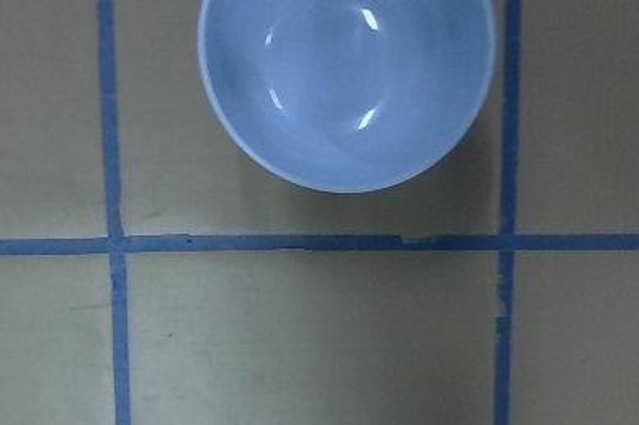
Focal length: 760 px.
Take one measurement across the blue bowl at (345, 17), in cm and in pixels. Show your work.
Real size: about 15.2 cm
Edges: (198, 44), (494, 44)
Size in pixels = 494 - 198 = 296 px
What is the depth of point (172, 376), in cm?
48.1
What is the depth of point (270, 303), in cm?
47.4
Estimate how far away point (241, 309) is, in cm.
47.5
